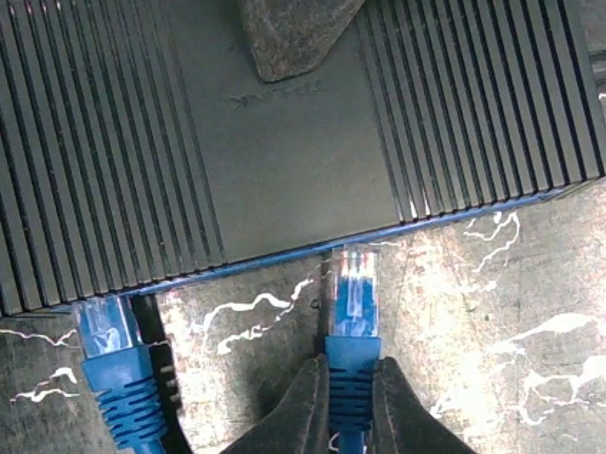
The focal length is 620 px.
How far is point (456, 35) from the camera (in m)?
0.138
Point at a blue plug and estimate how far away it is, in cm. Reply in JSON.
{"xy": [119, 374], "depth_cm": 14.3}
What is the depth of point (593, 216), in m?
0.166
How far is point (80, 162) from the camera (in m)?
0.136
